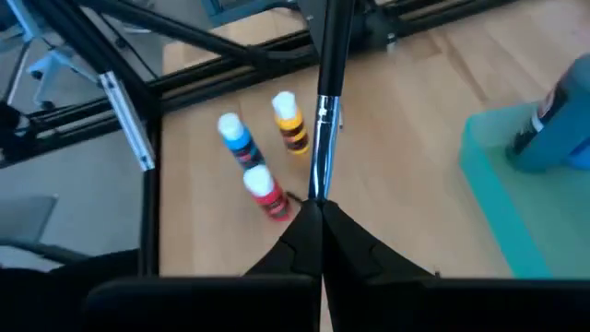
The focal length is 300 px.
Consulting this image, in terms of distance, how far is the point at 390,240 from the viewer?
345 millimetres

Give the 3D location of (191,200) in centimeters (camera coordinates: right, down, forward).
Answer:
(-14.6, 5.2, 42.6)

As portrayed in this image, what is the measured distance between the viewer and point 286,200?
359mm

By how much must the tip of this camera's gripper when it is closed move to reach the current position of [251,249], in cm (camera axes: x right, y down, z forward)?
(-6.4, 8.8, 26.4)

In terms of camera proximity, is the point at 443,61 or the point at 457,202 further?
the point at 443,61

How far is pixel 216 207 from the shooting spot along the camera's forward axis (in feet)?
1.354

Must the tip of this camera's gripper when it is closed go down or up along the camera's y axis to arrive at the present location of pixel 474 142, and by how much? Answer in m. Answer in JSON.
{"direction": "up", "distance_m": 0.041}

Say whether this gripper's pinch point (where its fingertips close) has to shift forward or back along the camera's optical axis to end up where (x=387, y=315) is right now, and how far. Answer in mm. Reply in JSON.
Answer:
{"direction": "back", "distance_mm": 60}

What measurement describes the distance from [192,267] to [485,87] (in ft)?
1.527

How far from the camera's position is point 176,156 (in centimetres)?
47.2

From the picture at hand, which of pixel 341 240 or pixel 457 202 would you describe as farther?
pixel 457 202

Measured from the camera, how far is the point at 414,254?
0.333m

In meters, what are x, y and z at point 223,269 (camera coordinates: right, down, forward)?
(-0.087, 0.130, 0.369)

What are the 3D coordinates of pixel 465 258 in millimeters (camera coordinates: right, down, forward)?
(185, 102, 320)

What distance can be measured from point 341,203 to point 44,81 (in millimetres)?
2497

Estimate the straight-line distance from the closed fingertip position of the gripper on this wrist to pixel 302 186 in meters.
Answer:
0.291

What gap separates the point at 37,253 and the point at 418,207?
0.833m

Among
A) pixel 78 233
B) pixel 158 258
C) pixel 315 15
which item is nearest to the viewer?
pixel 158 258

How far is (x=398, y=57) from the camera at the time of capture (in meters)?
0.475

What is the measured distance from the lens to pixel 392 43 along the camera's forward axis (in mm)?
491

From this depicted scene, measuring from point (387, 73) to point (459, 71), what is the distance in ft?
0.335

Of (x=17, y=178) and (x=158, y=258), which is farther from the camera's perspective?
(x=17, y=178)

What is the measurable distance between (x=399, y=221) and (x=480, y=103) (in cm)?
20.6

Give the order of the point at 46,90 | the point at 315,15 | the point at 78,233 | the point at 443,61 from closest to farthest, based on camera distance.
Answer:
the point at 443,61 → the point at 315,15 → the point at 78,233 → the point at 46,90

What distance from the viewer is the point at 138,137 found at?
0.456m

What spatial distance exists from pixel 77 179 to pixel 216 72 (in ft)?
4.981

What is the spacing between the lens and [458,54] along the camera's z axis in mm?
454
